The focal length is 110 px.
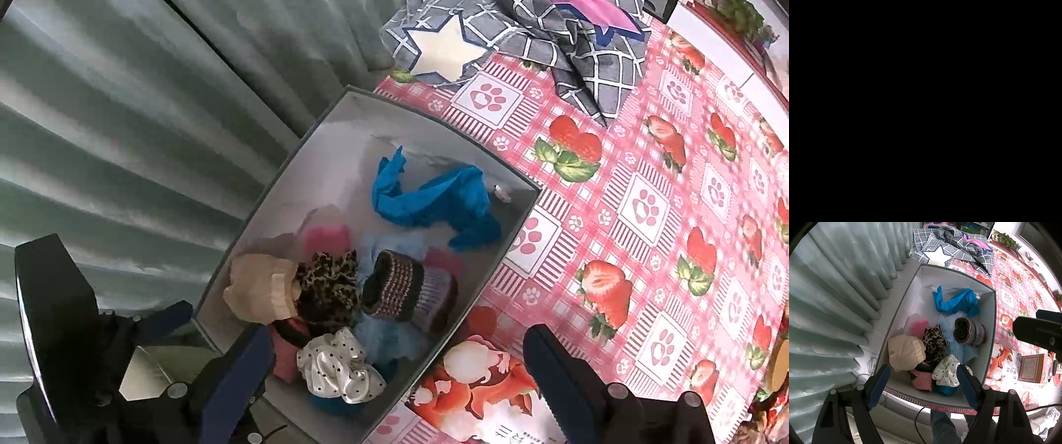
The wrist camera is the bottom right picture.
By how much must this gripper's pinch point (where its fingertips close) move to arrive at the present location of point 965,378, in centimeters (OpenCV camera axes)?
(3.8, 0.1, -4.7)

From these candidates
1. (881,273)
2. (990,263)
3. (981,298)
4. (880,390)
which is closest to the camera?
(880,390)

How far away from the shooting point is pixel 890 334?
191mm

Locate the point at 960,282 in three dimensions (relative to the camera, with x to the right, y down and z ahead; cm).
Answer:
(9.9, -14.5, 23.4)

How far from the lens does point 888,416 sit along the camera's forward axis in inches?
21.28

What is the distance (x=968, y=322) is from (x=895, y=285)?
3.193 feet

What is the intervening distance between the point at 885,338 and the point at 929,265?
0.649ft

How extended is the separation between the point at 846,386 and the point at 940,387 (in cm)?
88.6

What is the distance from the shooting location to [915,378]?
199 mm

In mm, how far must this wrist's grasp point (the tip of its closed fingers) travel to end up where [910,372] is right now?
84

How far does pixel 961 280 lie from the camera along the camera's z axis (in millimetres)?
225

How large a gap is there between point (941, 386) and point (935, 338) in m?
0.103

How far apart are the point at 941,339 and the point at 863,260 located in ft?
2.114

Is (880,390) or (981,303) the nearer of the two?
(880,390)

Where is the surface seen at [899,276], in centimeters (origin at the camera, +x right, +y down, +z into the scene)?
(-24.3, -65.5, 95.4)

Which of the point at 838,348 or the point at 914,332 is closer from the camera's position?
the point at 914,332

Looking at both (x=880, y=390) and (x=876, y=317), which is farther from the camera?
(x=876, y=317)

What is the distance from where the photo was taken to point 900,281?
0.943 m

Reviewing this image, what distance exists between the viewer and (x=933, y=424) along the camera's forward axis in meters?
0.408

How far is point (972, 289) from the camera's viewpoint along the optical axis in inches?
9.32

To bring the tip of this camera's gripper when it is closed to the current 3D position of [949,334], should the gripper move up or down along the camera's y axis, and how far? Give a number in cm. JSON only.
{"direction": "up", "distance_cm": 4.3}

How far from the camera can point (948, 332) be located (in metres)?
0.230

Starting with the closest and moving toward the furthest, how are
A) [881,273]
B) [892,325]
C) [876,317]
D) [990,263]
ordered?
1. [892,325]
2. [990,263]
3. [881,273]
4. [876,317]

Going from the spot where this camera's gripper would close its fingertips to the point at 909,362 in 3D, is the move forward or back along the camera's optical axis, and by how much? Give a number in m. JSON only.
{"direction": "forward", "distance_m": 0.055}

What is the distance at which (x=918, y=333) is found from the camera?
0.259m

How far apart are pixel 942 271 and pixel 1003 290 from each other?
1.000 feet

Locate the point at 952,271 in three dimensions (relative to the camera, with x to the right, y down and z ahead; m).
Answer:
(0.071, -0.161, 0.210)
